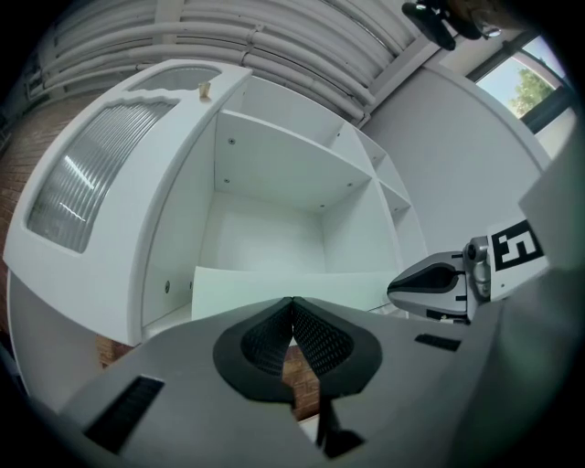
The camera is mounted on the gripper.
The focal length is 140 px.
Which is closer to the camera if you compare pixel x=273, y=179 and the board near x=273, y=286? the board near x=273, y=286
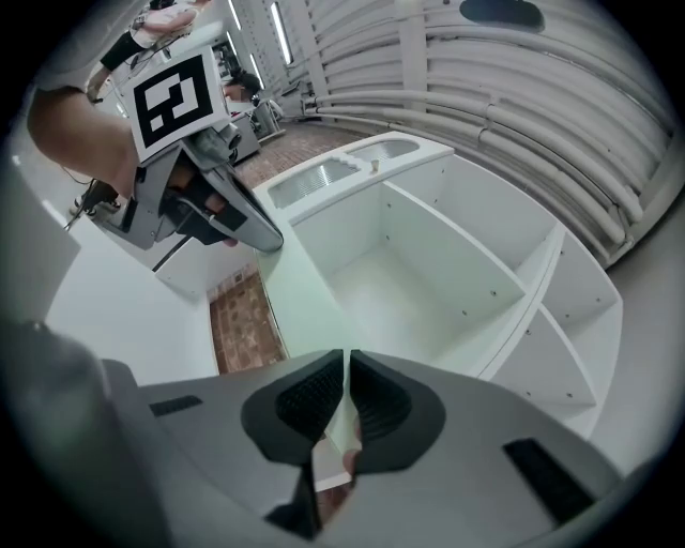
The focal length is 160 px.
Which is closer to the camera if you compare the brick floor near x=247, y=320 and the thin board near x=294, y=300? the thin board
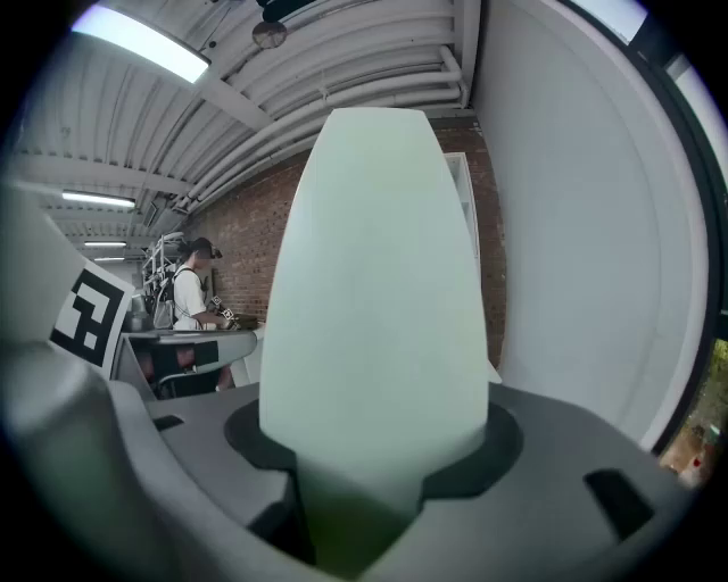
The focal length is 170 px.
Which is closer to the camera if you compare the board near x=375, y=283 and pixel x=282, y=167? the board near x=375, y=283
